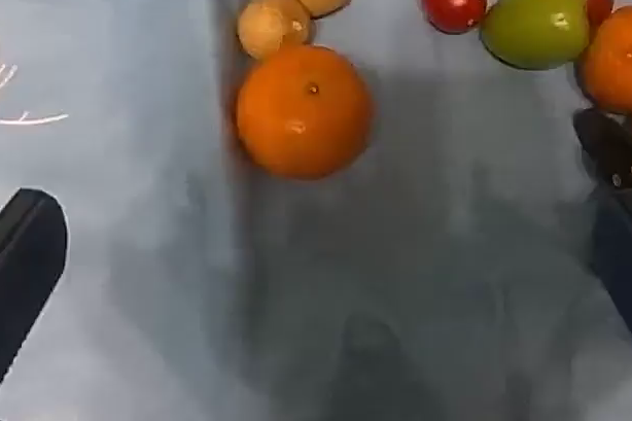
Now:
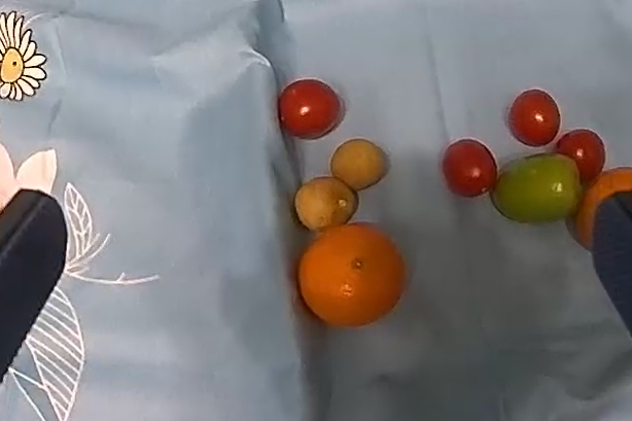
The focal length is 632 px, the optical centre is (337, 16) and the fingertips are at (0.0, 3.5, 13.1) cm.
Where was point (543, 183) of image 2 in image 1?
[544, 13]
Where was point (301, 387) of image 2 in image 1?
[233, 254]
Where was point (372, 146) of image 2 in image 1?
out of view
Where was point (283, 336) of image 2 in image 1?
[213, 185]
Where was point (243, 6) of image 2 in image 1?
out of view
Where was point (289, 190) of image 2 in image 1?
[232, 10]
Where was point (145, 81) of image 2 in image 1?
out of view
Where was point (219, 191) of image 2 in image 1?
[145, 10]
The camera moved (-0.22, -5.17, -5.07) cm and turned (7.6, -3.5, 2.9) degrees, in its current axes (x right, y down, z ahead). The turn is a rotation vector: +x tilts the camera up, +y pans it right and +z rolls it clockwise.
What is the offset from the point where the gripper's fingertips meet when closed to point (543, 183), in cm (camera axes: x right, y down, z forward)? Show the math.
Same point in image 1: (544, 13)
Lens distortion: too large to triangulate
Depth: about 26.6 cm
Right of the camera: about 9.3 cm
Down from the camera: about 7.5 cm
Offset = (right, down, depth) - fingertips = (9.3, 7.5, 26.6) - (0.0, 3.5, 13.1) = (9.3, 4.0, 13.5) cm
Would the fingertips close on that exact spot? no
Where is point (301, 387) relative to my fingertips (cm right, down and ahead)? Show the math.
Same point in image 1: (233, 254)
Lens distortion: too large to triangulate
Depth: about 22.2 cm
Right of the camera: about -1.4 cm
Down from the camera: about 14.9 cm
Offset = (right, down, depth) - fingertips = (-1.4, 14.9, 22.2) - (0.0, 3.5, 13.1) = (-1.4, 11.4, 9.1) cm
Would the fingertips close on that exact spot? no
